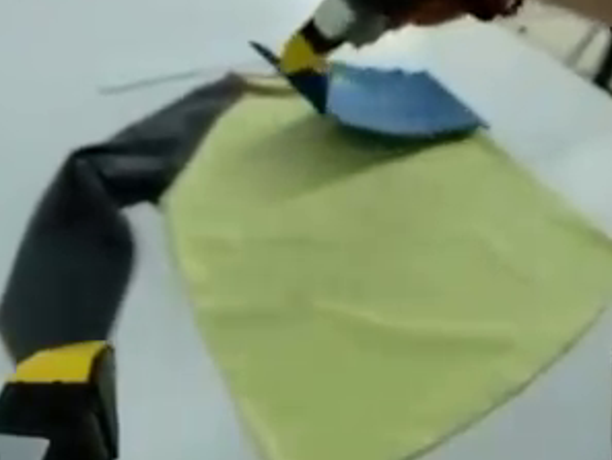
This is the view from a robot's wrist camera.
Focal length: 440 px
### What is the distance between the garment @ [388, 279] and the spot at pixel [262, 186], measured point to point?
13 cm

### What's the depth of the dark grey sleeve @ [89, 227] in this frame?
31 cm

### Where along the depth axis is the garment @ [388, 279], counting from the camera?
31 cm

### Estimate how far the spot at pixel [584, 438] lies from the dark grey sleeve @ [89, 227] in the physical scene.
39 cm

### Give the 3D distance separating the spot at pixel [526, 331] and the spot at pixel [363, 331].
12 cm

### In this image, which is closer: the spot at pixel [238, 456] or the spot at pixel [411, 199]?
The spot at pixel [238, 456]

### How much more remote from the camera is the spot at pixel [262, 186] than the spot at pixel [584, 438]?
14 cm

### What's the z-distance of the spot at pixel [433, 324] from the camera?
29 cm

